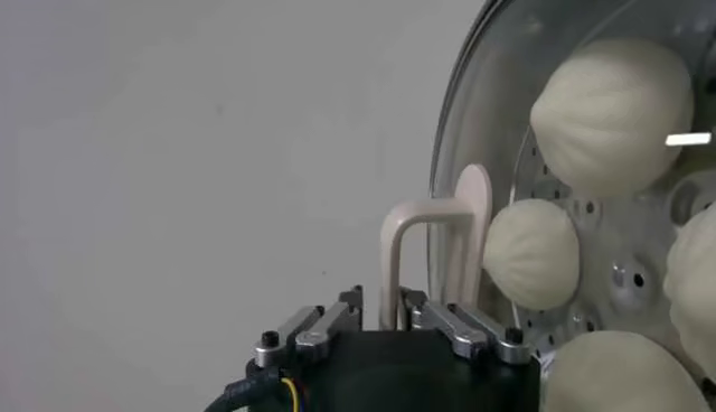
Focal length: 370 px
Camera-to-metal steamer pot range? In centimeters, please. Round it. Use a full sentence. Along the camera's viewing axis, the metal steamer pot is 23 centimetres out.
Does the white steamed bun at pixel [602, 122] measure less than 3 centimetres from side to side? No.
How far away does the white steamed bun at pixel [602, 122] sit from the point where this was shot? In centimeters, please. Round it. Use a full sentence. The estimated depth of the white steamed bun at pixel [602, 122] from the camera is 17 centimetres.
